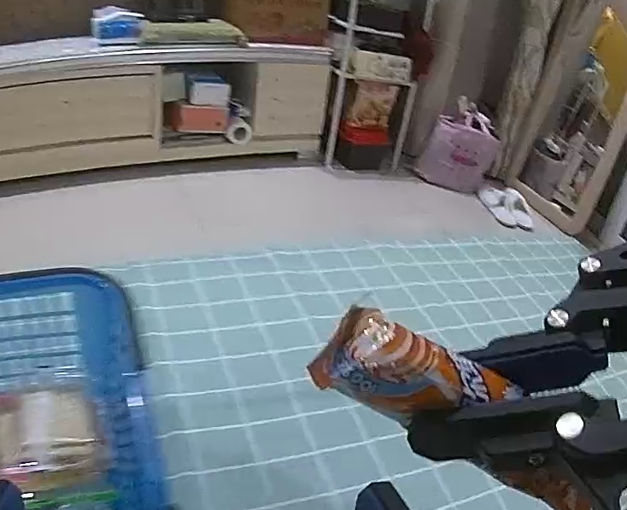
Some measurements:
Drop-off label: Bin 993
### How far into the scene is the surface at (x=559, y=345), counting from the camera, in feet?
Approx. 0.5 feet.

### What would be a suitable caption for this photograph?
A black robotic gripper holds an orange snack packet in a furnished room.

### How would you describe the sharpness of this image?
The image is somewhat soft and grainy, with fine details and printed text difficult to make out.

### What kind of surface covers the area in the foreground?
The foreground is covered by a pale blue-green surface with a grid of white lines.

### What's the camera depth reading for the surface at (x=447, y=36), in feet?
Approx. 5.8 feet.

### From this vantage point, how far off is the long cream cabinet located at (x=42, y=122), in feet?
Approx. 4.5 feet.

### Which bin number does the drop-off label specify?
The drop-off label specifies bin 993.

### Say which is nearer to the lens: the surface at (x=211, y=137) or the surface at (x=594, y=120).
The surface at (x=211, y=137).

